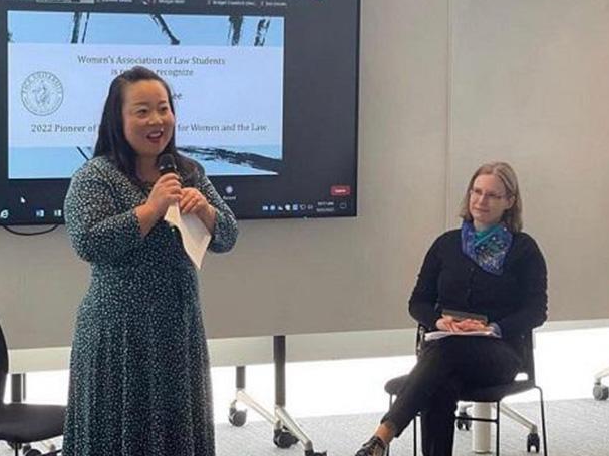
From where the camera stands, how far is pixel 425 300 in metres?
4.72

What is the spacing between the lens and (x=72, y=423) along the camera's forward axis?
3476mm

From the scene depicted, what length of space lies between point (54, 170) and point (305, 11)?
1.20 m

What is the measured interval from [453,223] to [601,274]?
32.0 inches

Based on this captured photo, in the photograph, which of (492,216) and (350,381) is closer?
(492,216)

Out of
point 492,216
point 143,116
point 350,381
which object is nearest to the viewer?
point 143,116

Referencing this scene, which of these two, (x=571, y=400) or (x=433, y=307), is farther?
(x=571, y=400)

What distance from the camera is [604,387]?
244 inches

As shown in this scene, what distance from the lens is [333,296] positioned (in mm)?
5460

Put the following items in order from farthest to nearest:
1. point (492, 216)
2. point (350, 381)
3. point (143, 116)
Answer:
point (350, 381), point (492, 216), point (143, 116)

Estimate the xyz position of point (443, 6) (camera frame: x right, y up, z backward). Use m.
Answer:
(0.60, 0.96, -5.50)

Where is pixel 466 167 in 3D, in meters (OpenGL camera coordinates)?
(0.71, 0.27, -5.60)

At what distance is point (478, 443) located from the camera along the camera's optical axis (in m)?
5.29

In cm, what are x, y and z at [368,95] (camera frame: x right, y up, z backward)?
(27, 56, -540)

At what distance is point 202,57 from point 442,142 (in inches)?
47.2

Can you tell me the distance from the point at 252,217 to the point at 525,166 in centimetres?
135

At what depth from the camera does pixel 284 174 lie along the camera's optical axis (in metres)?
5.19

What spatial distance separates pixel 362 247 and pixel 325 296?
268 millimetres

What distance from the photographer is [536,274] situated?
4.59 metres

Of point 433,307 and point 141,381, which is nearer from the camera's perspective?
point 141,381

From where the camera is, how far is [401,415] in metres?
4.35

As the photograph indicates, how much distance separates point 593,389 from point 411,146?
1.65 metres

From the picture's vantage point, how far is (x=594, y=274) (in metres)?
5.89
